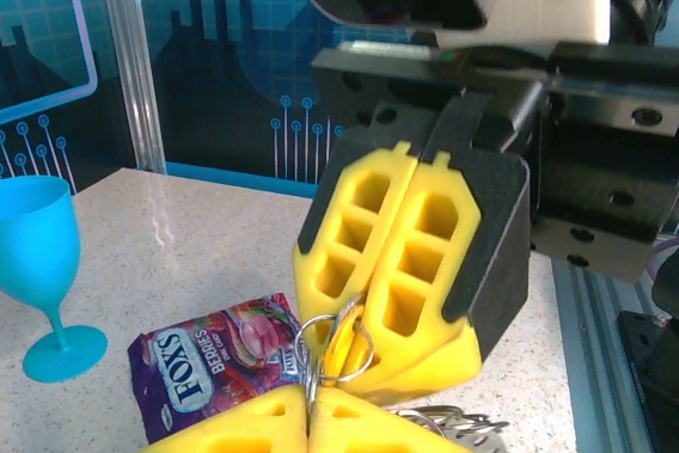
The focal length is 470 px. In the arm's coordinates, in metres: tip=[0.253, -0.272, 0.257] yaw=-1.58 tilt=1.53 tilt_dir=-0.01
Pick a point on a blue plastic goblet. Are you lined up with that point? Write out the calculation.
Blue plastic goblet: pixel (25, 262)
Where the gripper would land if lowered straight down: below the image
Gap right in the image ≈ -0.216 m
Gap up in the image ≈ 0.228 m
Image right, in the arm's axes = (cos(yaw), sin(yaw)) = (cos(-1.58), sin(-1.58)) = (-0.009, -1.000)
Image up, in the arm's axes = (-sin(yaw), cos(yaw)) = (1.000, -0.009)
Move = gap right × image right + gap up × image up = -0.216 × (-0.009, -1.000) + 0.228 × (1.000, -0.009) = (0.230, 0.214) m
New position = tip + move = (0.253, -0.272) + (0.230, 0.214) = (0.483, -0.058) m
Distance to move = √(0.230² + 0.214²) = 0.314 m
Lined up (within 0.02 m)? 0.314 ≥ 0.02, so no
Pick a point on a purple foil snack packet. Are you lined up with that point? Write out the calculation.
Purple foil snack packet: pixel (208, 362)
Where the gripper would land if lowered straight down: below the image
Gap right in the image ≈ -0.088 m
Gap up in the image ≈ 0.227 m
Image right, in the arm's axes = (cos(yaw), sin(yaw)) = (cos(-1.58), sin(-1.58)) = (-0.009, -1.000)
Image up, in the arm's axes = (-sin(yaw), cos(yaw)) = (1.000, -0.009)
Move = gap right × image right + gap up × image up = -0.088 × (-0.009, -1.000) + 0.227 × (1.000, -0.009) = (0.228, 0.086) m
New position = tip + move = (0.253, -0.272) + (0.228, 0.086) = (0.481, -0.186) m
Distance to move = √(0.228² + 0.086²) = 0.244 m
Lined up (within 0.02 m)? 0.244 ≥ 0.02, so no
